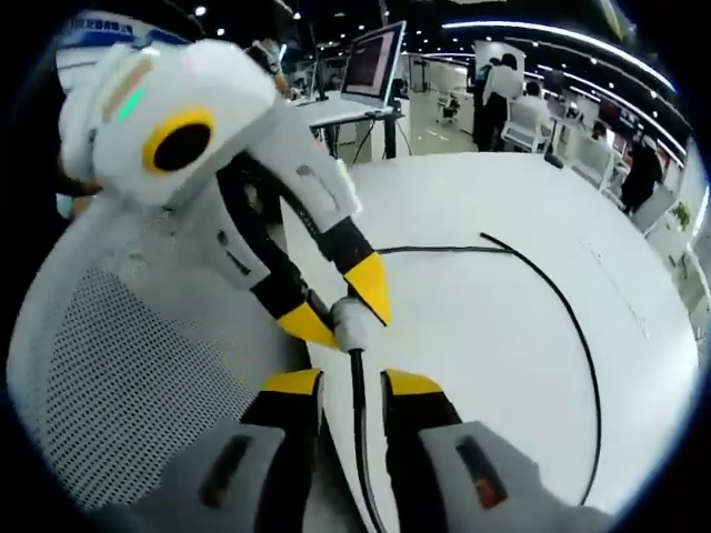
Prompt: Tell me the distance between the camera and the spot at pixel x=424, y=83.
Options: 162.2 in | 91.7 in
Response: 162.2 in

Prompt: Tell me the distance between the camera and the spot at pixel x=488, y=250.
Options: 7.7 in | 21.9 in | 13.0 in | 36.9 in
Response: 13.0 in

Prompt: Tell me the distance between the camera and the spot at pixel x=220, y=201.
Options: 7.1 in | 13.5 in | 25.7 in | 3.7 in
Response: 3.7 in

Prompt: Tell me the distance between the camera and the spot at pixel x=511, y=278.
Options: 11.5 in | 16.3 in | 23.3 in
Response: 11.5 in

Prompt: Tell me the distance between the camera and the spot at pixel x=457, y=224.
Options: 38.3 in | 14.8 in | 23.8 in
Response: 14.8 in

